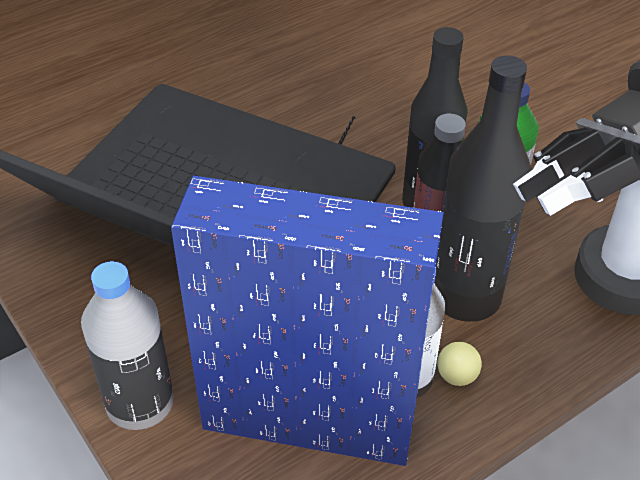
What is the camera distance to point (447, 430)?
0.914 metres

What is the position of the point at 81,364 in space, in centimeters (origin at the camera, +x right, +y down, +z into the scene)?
(-24.0, 12.5, 96.3)

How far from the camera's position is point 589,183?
574mm

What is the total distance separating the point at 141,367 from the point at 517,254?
17.64 inches

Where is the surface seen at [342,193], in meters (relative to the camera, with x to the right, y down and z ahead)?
(0.026, -0.054, 1.114)

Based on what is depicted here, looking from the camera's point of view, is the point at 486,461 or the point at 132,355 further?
the point at 486,461

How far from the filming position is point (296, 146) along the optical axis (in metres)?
1.169

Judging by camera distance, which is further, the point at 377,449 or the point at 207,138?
the point at 207,138

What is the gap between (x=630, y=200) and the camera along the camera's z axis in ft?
3.071

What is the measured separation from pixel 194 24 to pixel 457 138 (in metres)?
0.551

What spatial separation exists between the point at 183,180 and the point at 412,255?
49.9 cm

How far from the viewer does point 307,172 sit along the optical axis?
1138 millimetres

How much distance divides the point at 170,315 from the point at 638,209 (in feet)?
1.590

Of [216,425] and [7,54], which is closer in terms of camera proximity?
[216,425]

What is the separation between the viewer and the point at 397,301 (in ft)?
2.351

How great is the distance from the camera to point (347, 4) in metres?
1.396

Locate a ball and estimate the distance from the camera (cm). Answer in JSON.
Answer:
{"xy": [459, 363], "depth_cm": 92.0}

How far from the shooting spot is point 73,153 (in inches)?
46.26
